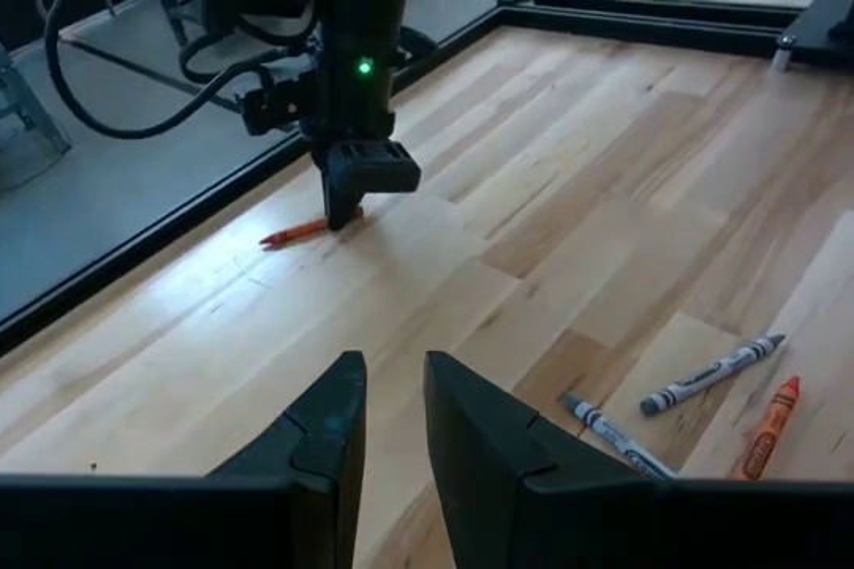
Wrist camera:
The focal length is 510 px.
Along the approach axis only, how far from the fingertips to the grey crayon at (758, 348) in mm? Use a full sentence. The forward distance from the fingertips along the gripper's pointing direction to the grey crayon at (758, 348) is 154 mm.
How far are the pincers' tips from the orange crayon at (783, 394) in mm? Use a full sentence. Measured at the fingertips, my distance to the orange crayon at (783, 394) is 257 mm.
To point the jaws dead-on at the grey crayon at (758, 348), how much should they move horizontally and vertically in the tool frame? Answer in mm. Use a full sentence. To center the grey crayon at (758, 348) on the tool axis, the gripper moves 211 mm to the right and 70 mm down.
